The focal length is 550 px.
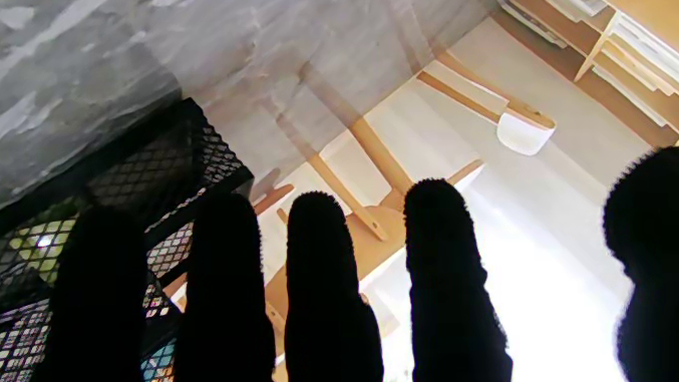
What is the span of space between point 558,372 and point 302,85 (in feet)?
1.042

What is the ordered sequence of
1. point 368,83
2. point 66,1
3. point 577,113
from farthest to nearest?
1. point 577,113
2. point 368,83
3. point 66,1

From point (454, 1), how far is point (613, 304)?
286mm

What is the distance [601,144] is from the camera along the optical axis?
1.680 ft

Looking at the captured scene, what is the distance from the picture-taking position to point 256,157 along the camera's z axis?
0.377 m

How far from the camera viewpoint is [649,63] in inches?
21.22

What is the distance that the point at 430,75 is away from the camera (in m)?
0.551

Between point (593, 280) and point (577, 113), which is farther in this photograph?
point (577, 113)

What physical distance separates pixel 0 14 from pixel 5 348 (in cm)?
14.3

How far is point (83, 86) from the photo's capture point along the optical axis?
16.2 centimetres

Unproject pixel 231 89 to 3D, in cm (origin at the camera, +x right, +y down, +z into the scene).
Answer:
(-4.8, -4.5, 24.4)

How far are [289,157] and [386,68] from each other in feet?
0.353

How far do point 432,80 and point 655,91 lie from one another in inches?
8.69

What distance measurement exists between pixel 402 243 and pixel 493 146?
0.132m

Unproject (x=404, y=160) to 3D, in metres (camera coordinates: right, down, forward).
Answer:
(0.063, -0.029, 0.520)

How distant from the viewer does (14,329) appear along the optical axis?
0.692 feet

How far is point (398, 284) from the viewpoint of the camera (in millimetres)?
476

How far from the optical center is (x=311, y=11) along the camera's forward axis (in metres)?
0.232

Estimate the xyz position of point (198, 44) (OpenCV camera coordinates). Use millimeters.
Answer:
(-49, -51, 188)

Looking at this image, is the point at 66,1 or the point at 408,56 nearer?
the point at 66,1

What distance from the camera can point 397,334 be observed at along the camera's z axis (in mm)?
462

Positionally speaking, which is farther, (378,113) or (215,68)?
(378,113)

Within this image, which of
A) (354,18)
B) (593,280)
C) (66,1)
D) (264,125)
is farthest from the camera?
(593,280)
